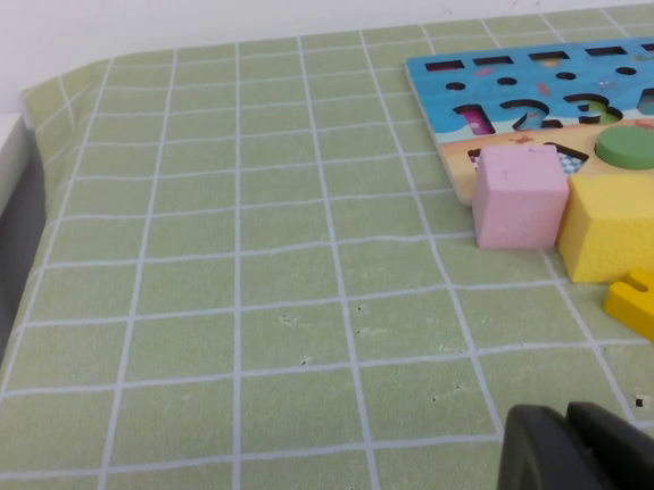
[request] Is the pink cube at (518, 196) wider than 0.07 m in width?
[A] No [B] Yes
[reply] [A] No
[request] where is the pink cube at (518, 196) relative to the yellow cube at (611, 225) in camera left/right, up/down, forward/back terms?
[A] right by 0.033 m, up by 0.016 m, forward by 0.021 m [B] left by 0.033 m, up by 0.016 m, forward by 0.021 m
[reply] [B] left by 0.033 m, up by 0.016 m, forward by 0.021 m
